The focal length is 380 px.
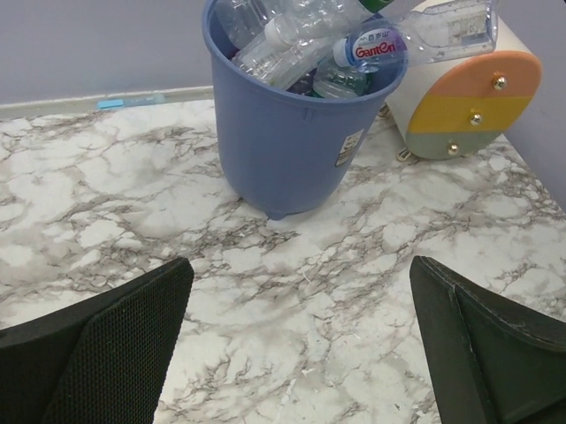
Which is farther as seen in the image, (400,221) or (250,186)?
(400,221)

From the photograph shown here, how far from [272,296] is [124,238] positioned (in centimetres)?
23.1

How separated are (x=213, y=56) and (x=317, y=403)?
1.419 feet

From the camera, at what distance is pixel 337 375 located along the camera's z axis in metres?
0.51

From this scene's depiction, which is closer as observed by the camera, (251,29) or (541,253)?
(251,29)

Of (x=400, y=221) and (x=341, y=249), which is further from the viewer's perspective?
(x=400, y=221)

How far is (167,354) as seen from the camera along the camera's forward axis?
0.413 ft

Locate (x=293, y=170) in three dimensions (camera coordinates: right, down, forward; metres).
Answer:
(0.014, -0.054, 0.496)

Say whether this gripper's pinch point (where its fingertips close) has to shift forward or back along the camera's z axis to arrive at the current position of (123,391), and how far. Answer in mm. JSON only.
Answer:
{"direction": "back", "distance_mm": 49}

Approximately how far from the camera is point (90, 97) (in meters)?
0.72

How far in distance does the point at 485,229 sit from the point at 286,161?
1.417 feet

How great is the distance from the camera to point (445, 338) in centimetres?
10.9

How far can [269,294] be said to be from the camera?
55.8 cm

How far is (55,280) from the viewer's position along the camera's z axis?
0.53 m

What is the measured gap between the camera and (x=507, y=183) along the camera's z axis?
75.3cm

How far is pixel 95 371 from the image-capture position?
0.09 meters

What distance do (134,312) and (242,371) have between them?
43.0 cm

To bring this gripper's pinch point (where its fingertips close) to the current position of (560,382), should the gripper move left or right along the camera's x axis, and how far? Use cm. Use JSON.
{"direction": "right", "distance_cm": 3.7}

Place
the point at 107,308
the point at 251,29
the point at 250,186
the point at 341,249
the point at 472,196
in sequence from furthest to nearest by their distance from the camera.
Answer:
the point at 472,196, the point at 341,249, the point at 250,186, the point at 251,29, the point at 107,308

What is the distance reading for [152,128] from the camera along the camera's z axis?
697 mm

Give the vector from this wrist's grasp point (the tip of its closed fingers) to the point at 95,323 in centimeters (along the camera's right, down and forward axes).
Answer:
(-4.9, 0.5, -6.0)

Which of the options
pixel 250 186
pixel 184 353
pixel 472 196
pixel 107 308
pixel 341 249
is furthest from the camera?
pixel 472 196

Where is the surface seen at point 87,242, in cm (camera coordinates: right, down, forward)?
(-27.3, 4.3, 56.6)

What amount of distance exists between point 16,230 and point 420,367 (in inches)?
23.53

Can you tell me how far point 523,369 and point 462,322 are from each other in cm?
2.9

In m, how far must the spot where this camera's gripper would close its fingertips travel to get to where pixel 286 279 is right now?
0.43

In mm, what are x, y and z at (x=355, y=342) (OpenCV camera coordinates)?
(105, 186, 536)
